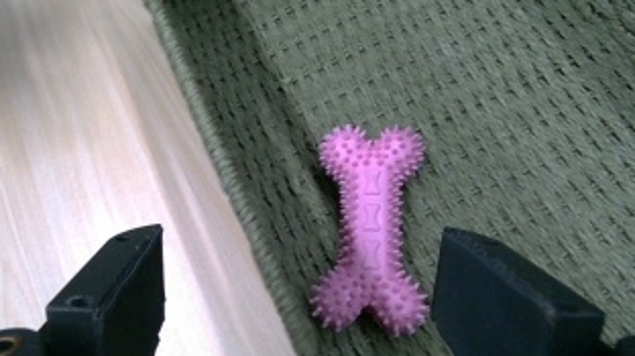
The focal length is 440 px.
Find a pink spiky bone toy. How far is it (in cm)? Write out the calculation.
Position in the image: (371, 230)
Edge pixels: (369, 308), (378, 134)
Size in pixels = √((378 − 369)² + (308 − 134)²) = 174 px
Real size ≈ 9.7 cm
Depth = focal length × real size / size in pixels = 440 × 9.7 / 174 = 24.5 cm
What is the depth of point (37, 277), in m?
0.29
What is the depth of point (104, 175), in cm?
31.2
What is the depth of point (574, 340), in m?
0.07
